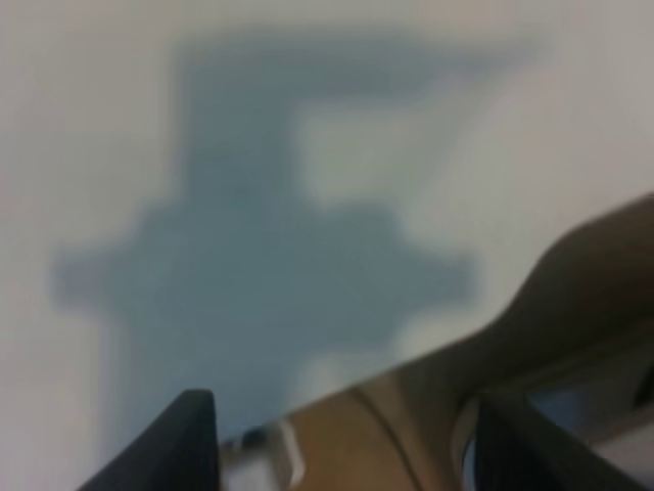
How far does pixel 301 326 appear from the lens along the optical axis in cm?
28.4

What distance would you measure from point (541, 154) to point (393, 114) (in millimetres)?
66

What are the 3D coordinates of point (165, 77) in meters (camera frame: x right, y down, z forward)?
(-0.074, -0.076, 0.287)

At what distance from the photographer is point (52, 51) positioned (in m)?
0.29

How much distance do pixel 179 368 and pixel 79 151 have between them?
0.11 metres

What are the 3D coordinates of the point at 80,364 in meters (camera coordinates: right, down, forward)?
(-0.117, 0.058, 0.298)

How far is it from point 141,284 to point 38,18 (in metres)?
0.13

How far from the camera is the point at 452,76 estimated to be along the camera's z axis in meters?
0.27

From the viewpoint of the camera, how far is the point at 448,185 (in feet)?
0.90

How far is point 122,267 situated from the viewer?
0.962 feet

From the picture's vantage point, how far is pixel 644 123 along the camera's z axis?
26.3 centimetres

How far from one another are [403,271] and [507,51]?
10.4 centimetres

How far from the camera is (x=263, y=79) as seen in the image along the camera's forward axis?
0.919ft

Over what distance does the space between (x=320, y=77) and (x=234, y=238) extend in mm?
83

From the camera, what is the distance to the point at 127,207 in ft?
0.96

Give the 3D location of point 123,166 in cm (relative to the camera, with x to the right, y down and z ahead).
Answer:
(-9.5, -3.6, 29.2)

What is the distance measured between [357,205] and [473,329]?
2.97 inches

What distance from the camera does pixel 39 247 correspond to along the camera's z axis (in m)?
0.30
